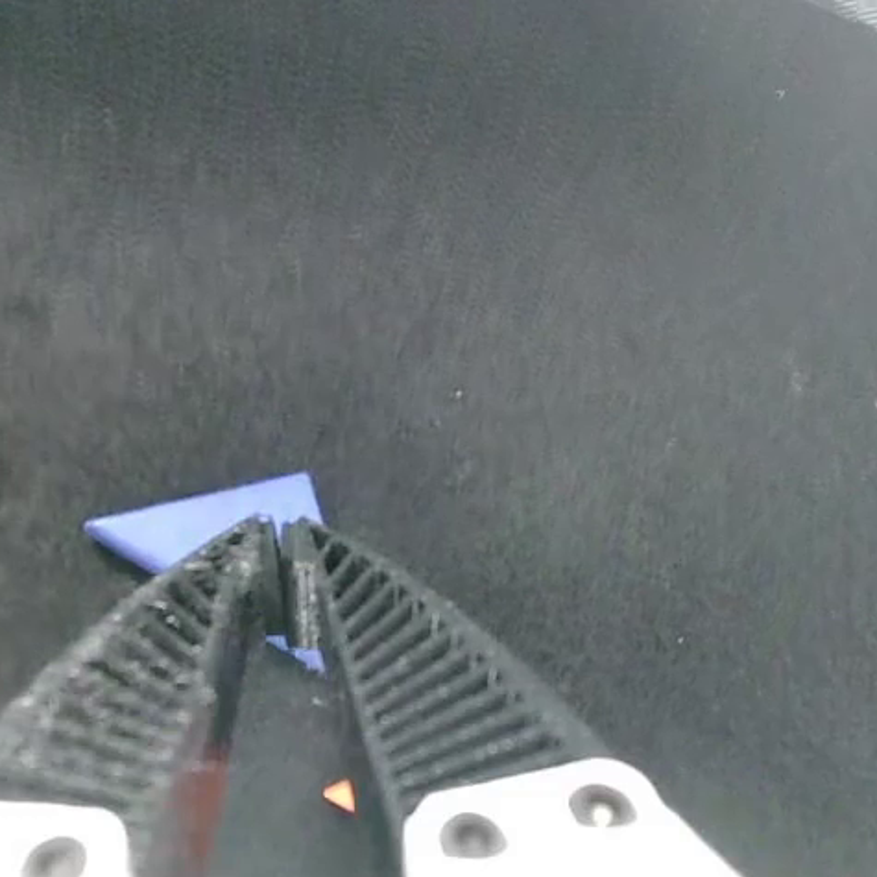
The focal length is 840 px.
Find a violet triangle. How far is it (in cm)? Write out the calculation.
Position in the image: (192, 523)
Edge pixels: (107, 550), (316, 502)
Span in the image = sqrt((316 - 107)^2 + (550 - 502)^2) = 214 px
True span: about 4.4 cm
Depth = focal length * true span / span in the image = 840 * 4.4 / 214 = 17.3 cm
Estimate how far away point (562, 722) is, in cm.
9.1
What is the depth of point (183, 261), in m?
0.21
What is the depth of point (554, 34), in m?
0.27
